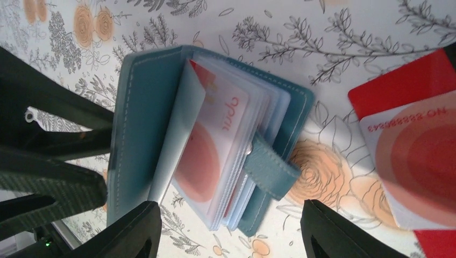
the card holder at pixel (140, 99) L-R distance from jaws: Left: 4.0 centimetres.
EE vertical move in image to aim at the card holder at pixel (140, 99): Up.
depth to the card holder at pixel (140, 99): 9.7 centimetres.
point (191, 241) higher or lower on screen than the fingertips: Lower.
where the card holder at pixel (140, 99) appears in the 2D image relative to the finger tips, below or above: Above.
